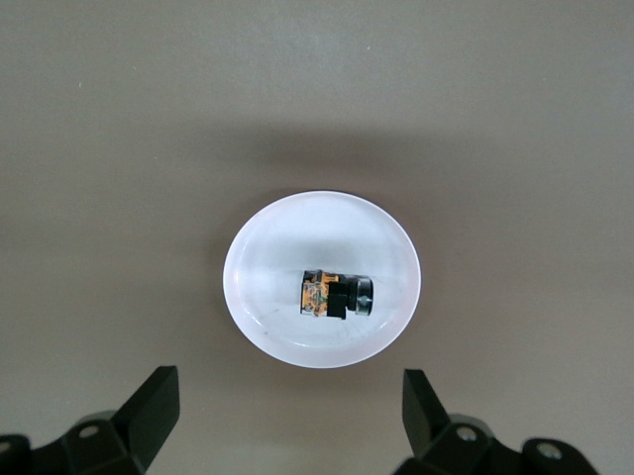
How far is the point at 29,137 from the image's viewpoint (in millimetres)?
333

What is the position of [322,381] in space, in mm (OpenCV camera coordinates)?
(3, 156, 418)

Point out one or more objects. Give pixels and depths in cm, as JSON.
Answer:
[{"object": "orange switch", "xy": [335, 296], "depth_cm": 35.0}, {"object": "small pinkish-white plate", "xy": [267, 257], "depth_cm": 36.8}]

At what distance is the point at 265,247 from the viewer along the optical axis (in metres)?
0.364

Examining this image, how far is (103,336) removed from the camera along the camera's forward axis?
0.401 m

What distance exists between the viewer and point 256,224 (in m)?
0.348

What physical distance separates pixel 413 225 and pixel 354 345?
138 millimetres

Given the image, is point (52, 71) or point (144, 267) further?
point (144, 267)

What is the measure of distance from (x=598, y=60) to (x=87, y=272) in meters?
0.495

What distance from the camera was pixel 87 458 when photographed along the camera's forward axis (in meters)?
0.096

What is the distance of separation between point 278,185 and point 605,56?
11.38 inches

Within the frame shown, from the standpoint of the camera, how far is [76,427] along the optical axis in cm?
10.7

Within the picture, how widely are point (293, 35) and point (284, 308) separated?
9.76 inches

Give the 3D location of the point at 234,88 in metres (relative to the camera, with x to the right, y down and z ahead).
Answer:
(-0.071, -0.126, 0.319)

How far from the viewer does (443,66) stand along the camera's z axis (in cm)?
31.2

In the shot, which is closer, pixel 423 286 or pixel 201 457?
pixel 423 286

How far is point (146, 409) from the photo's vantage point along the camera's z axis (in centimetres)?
12.2

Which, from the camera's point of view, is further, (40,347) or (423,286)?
(40,347)
